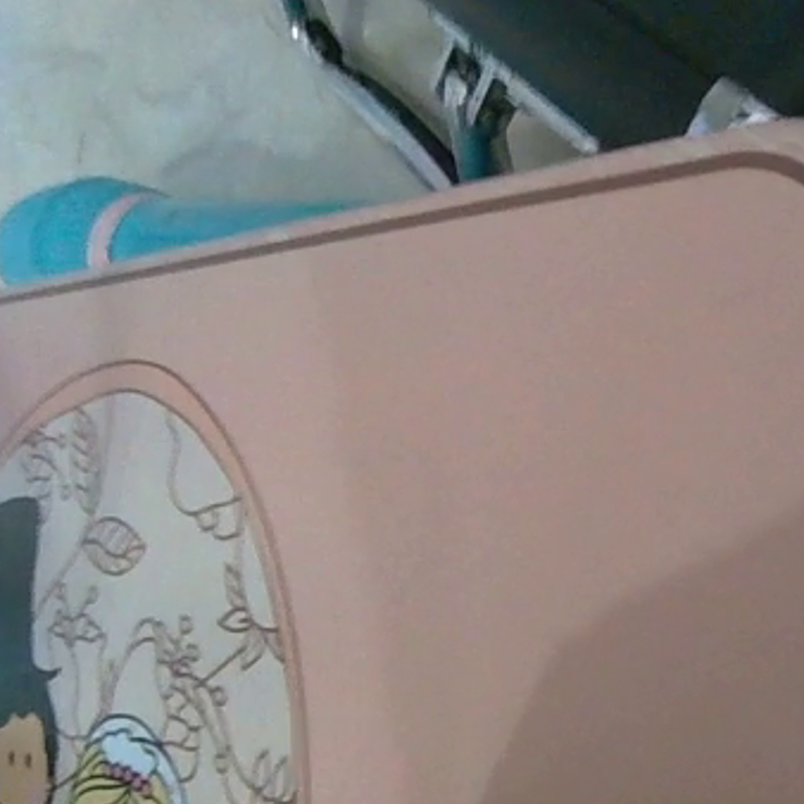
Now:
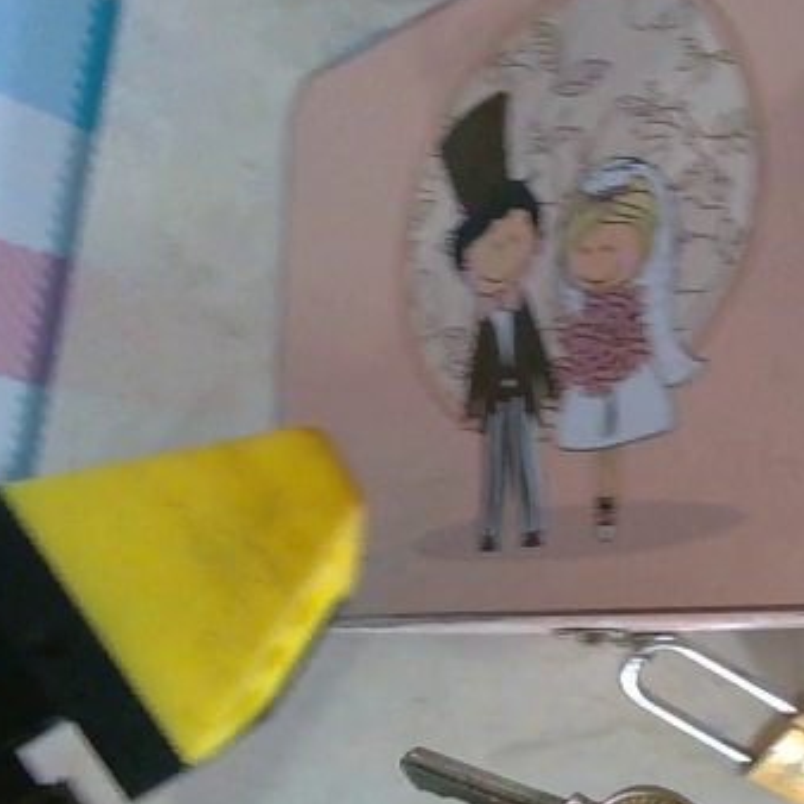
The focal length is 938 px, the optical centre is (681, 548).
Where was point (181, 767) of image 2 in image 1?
moved
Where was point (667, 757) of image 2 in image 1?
out of view
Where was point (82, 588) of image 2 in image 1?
out of view
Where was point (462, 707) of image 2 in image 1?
out of view
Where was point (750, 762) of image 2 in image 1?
out of view
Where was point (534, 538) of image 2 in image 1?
out of view
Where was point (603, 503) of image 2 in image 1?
out of view
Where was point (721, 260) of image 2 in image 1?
out of view
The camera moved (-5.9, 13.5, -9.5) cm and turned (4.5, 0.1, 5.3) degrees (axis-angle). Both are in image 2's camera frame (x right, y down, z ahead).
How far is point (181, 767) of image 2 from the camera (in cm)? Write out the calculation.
In image 1: it moved, so can't triangulate
Estimated depth: about 16.1 cm
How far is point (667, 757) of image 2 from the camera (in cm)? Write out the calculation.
In image 1: out of view, so can't triangulate
Estimated depth: about 30.5 cm
